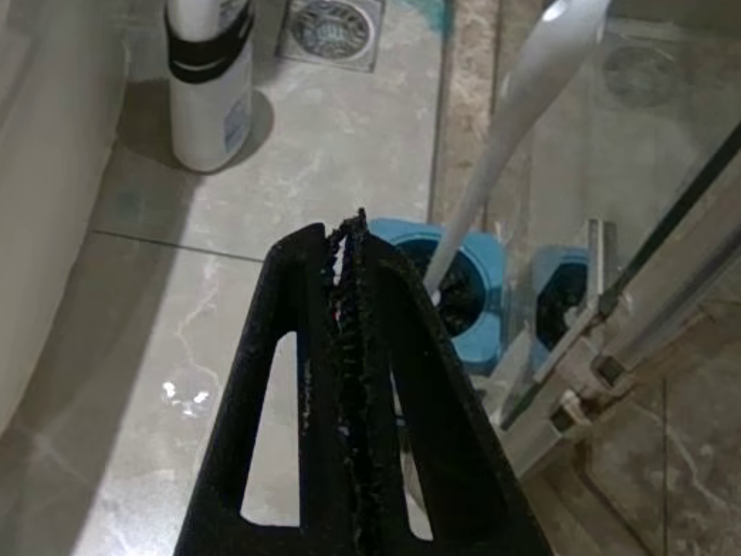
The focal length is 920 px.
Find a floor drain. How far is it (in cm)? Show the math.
Position in the image: (332, 19)
Edges: (285, 21), (376, 35)
Apparent size = sqrt((376 - 285)^2 + (35 - 21)^2) = 92 px
Real size: about 9.6 cm
Distance from the camera = focal length * real size / apparent size = 920 * 9.6 / 92 = 96.0 cm
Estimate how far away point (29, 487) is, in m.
0.723
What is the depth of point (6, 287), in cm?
69.3
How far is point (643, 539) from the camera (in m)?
0.701
